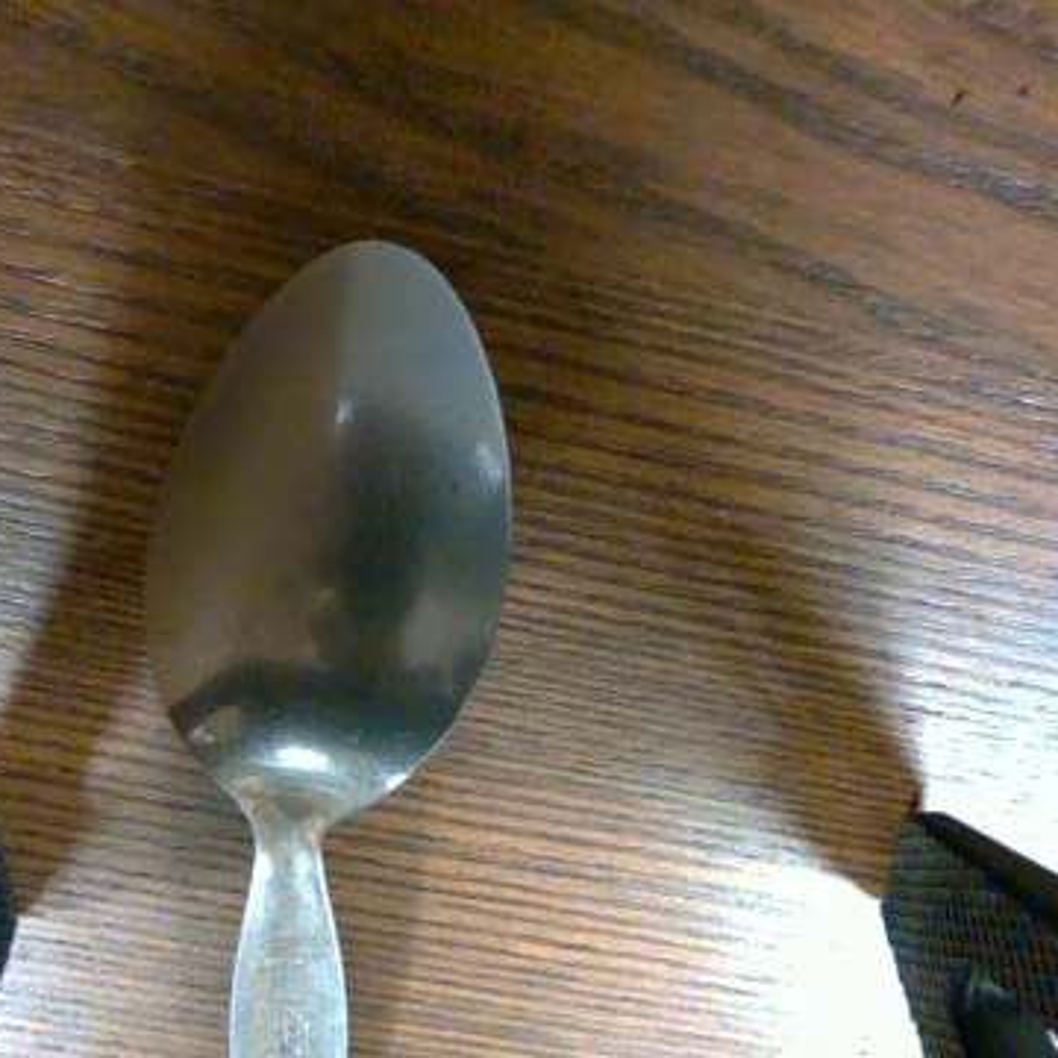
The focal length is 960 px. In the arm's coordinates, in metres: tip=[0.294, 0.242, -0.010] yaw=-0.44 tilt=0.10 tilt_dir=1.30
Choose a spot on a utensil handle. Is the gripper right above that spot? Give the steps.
Utensil handle: pixel (286, 985)
Going straight down, the gripper lands at: (446, 858)
Error right in the image ≈ -0.014 m
Error up in the image ≈ -0.003 m
Image right, in the arm's axes = (cos(yaw), sin(yaw)) = (cos(-0.44), sin(-0.44)) = (0.905, -0.426)
Image up, in the arm's axes = (-sin(yaw), cos(yaw)) = (0.426, 0.905)
Move = error right · image right + error up · image up = -0.014 · (0.905, -0.426) + (-0.003) · (0.426, 0.905) = (-0.014, 0.003) m
Target = tip + move = (0.294, 0.242) + (-0.014, 0.003) = (0.280, 0.245) m
Length of the move = √((-0.014)² + 0.003²) = 0.014 m
Lined up (within 0.02 m)? 0.014 < 0.02, so yes
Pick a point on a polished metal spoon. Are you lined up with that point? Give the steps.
Polished metal spoon: pixel (330, 533)
Going straight down, the gripper lands at: (446, 858)
Error right in the image ≈ -0.009 m
Error up in the image ≈ 0.040 m
Image right, in the arm's axes = (cos(yaw), sin(yaw)) = (cos(-0.44), sin(-0.44)) = (0.905, -0.426)
Image up, in the arm's axes = (-sin(yaw), cos(yaw)) = (0.426, 0.905)
Move = error right · image right + error up · image up = -0.009 · (0.905, -0.426) + 0.040 · (0.426, 0.905) = (0.009, 0.040) m
Target = tip + move = (0.294, 0.242) + (0.009, 0.040) = (0.303, 0.282) m
Length of the move = √(0.009² + 0.040²) = 0.041 m
Lined up (within 0.02 m)? 0.041 ≥ 0.02, so no
